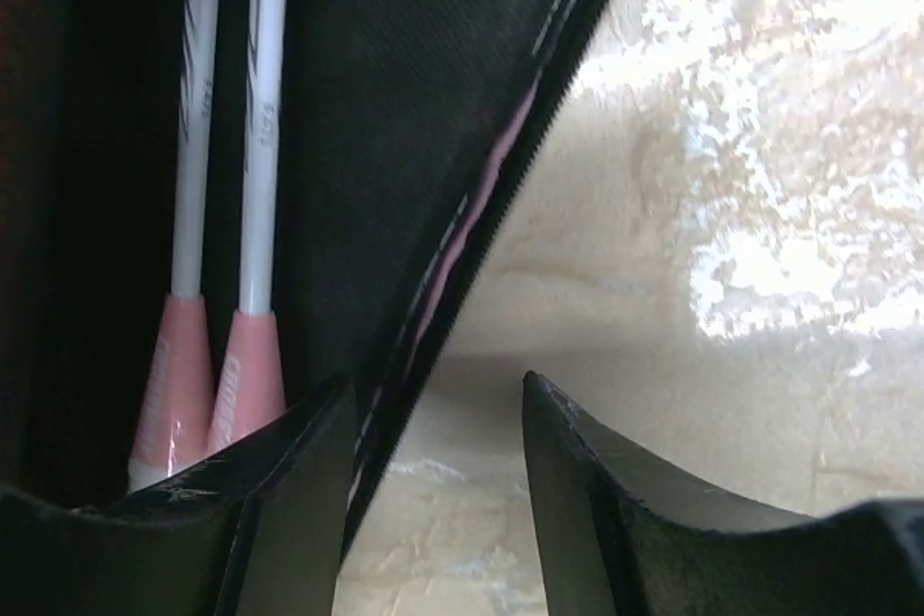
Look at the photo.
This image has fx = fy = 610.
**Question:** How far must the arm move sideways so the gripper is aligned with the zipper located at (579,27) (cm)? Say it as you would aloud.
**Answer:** Right: three centimetres

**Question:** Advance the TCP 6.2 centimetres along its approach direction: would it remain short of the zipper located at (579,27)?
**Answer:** No

